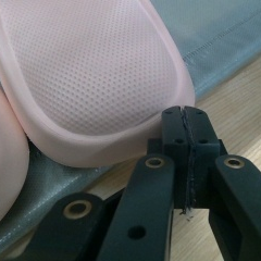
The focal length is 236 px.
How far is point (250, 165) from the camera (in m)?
0.074
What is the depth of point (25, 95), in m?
0.102
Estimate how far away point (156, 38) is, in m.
0.124
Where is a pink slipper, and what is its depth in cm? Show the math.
Position in the image: (93, 82)
Opposite edges: (7, 98), (166, 28)
Size in pixels = √((166 - 7)² + (98 - 28)²) = 174 px
True size ≈ 8.6 cm
Distance from the camera = focal length × true size / size in pixels = 236 × 8.6 / 174 = 11.7 cm
